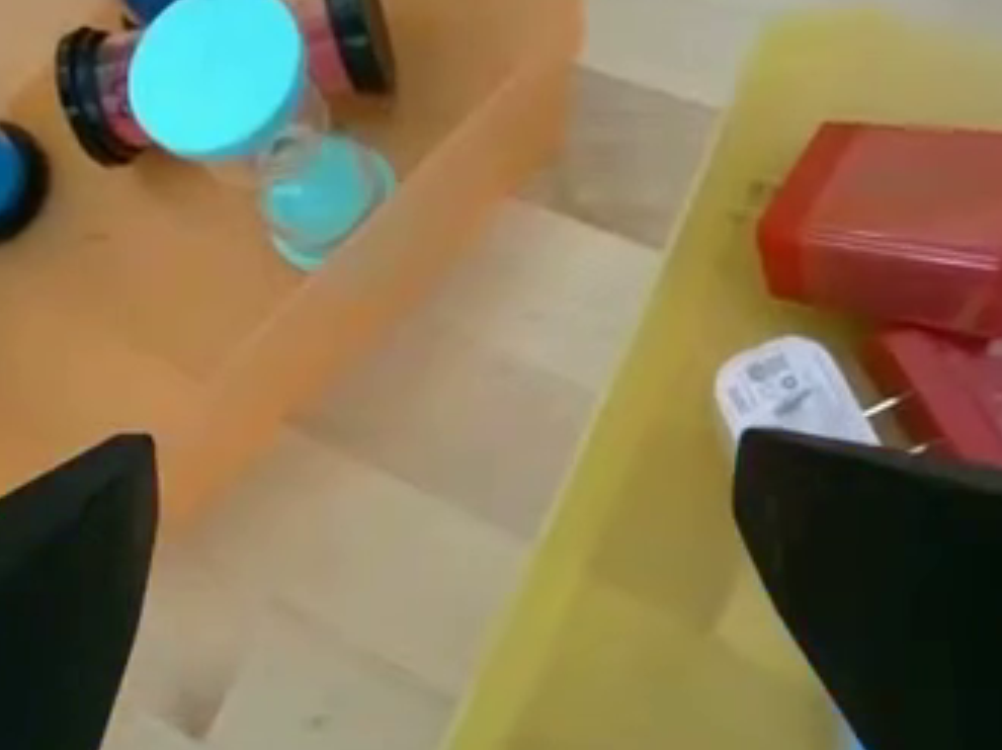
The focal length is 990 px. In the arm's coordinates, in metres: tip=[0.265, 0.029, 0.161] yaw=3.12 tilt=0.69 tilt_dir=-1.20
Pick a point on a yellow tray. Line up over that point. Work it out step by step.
Yellow tray: pixel (617, 587)
Where the gripper would land: (596, 536)
Error right in the image ~ 0.004 m
Error up in the image ~ -0.014 m
Image right, in the arm's axes = (cos(yaw), sin(yaw)) = (cos(3.12), sin(3.12)) = (-1.000, 0.022)
Image up, in the arm's axes = (-sin(yaw), cos(yaw)) = (-0.022, -1.000)
Move = error right * image right + error up * image up = 0.004 * (-1.000, 0.022) + (-0.014) * (-0.022, -1.000) = (-0.004, 0.014) m
New position = tip + move = (0.265, 0.029) + (-0.004, 0.014) = (0.261, 0.043) m
Distance to move = sqrt((-0.004)**2 + 0.014**2) = 0.015 m
Already lined up (within 0.02 m)? 0.015 < 0.02, so yes
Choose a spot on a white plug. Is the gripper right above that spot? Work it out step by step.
White plug: pixel (797, 399)
Where the gripper would land: (596, 536)
Error right in the image ~ 0.049 m
Error up in the image ~ 0.028 m
Image right, in the arm's axes = (cos(yaw), sin(yaw)) = (cos(3.12), sin(3.12)) = (-1.000, 0.022)
Image up, in the arm's axes = (-sin(yaw), cos(yaw)) = (-0.022, -1.000)
Move = error right * image right + error up * image up = 0.049 * (-1.000, 0.022) + 0.028 * (-0.022, -1.000) = (-0.050, -0.027) m
New position = tip + move = (0.265, 0.029) + (-0.050, -0.027) = (0.215, 0.002) m
Distance to move = sqrt((-0.050)**2 + (-0.027)**2) = 0.057 m
Lined up (within 0.02 m)? 0.057 >= 0.02, so no
